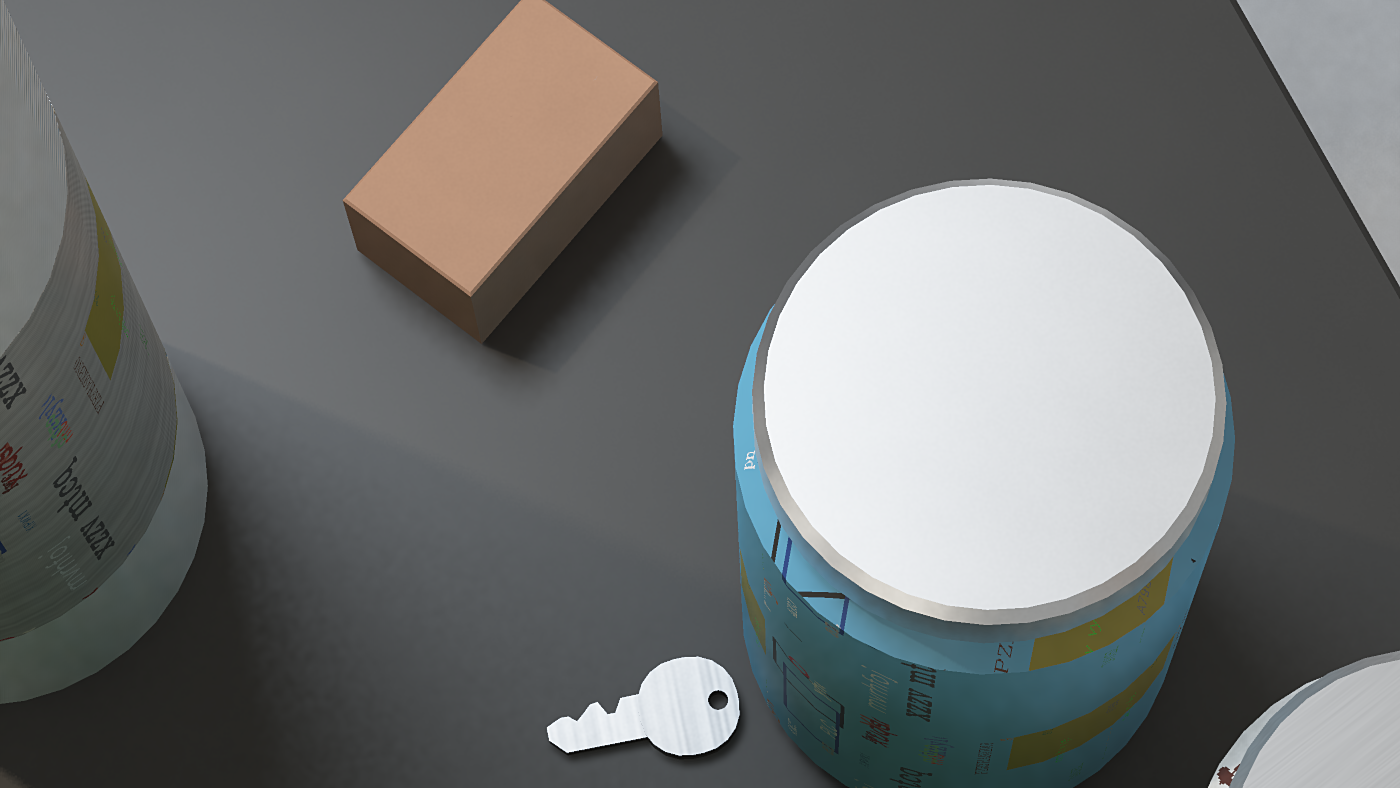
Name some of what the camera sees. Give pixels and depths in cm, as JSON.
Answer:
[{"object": "key", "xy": [660, 714], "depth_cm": 73.7}]

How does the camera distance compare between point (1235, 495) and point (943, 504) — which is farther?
point (1235, 495)

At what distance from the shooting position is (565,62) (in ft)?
2.484

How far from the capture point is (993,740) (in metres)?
0.669

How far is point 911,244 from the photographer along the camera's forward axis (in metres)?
0.631

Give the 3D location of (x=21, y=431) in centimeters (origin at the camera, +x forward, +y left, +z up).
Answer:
(63.0, 11.4, -0.6)

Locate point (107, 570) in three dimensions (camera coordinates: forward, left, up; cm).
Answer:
(70.7, 11.2, -3.3)

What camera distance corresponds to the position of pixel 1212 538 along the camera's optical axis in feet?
2.086

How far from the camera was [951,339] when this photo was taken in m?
0.625

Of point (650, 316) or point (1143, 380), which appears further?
point (650, 316)

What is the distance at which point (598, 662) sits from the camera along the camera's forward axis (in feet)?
2.441

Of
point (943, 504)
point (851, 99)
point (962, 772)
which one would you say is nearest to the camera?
point (943, 504)

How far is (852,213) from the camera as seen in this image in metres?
0.775

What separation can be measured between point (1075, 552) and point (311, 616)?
19.6cm

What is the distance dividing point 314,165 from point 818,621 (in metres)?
0.198

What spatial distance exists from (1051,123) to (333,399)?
16.0 centimetres

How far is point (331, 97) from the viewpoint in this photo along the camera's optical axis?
2.581ft

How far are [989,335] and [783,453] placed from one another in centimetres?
4.0
